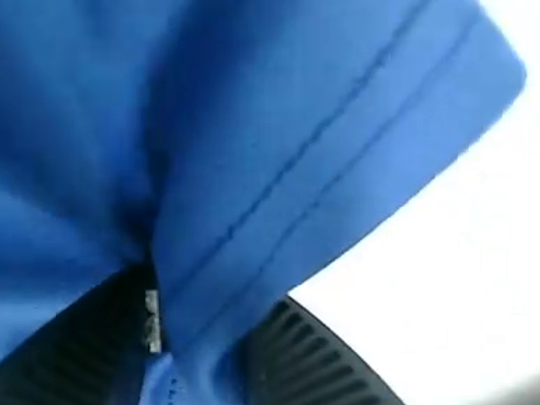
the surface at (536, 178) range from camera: 0.134 metres
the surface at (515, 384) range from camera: 0.168 metres
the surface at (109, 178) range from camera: 0.138 metres
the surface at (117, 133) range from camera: 0.134 metres
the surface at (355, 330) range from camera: 0.161 metres
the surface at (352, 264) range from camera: 0.149 metres
